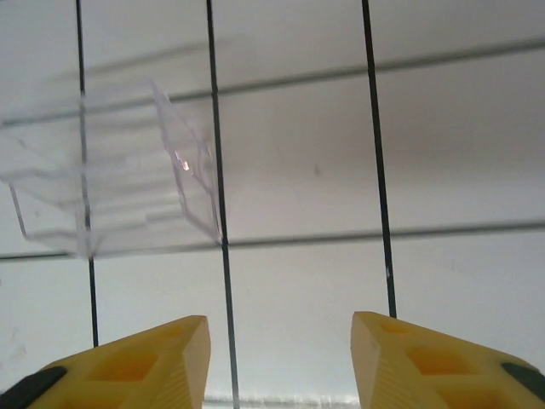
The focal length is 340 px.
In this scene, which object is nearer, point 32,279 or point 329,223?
point 329,223

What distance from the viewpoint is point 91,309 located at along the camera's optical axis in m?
0.234

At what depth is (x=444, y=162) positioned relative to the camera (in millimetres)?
192

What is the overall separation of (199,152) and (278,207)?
64 mm

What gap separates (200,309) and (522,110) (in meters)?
0.224

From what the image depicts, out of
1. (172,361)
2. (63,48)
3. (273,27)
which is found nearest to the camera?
(172,361)

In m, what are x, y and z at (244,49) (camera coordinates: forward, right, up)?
(0.217, -0.018, 0.102)

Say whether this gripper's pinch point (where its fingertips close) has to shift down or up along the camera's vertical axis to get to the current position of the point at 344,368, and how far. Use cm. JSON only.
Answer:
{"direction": "down", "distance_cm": 6.1}

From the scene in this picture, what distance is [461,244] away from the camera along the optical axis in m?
0.189

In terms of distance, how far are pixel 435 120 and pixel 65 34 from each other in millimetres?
262

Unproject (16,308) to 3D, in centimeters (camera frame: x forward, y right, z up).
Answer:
(24.6, -18.9, -7.4)

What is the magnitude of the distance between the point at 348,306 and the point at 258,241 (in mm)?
67

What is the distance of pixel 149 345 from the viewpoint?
0.073 meters

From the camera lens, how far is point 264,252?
21.1 cm

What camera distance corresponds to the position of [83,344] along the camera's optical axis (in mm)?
234

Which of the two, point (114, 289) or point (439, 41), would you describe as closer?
point (439, 41)

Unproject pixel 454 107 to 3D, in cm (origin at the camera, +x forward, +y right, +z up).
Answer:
(19.2, 10.5, 5.8)

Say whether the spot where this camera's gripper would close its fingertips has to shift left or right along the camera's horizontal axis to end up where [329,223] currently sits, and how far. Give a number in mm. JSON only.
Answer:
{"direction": "right", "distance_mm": 32}

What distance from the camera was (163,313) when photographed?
0.223 meters

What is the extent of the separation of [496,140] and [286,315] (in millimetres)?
158

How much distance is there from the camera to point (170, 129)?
22.5 centimetres

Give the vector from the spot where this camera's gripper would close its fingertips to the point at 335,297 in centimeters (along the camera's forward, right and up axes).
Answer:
(10.9, 3.6, -1.9)

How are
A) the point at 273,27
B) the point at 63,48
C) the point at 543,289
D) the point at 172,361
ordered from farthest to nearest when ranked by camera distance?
the point at 63,48
the point at 273,27
the point at 543,289
the point at 172,361

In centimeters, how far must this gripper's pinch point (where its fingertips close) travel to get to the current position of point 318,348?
12.4

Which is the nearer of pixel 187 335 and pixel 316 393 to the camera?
pixel 187 335

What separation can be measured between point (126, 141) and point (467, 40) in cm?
22.2

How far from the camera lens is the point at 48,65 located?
0.246m
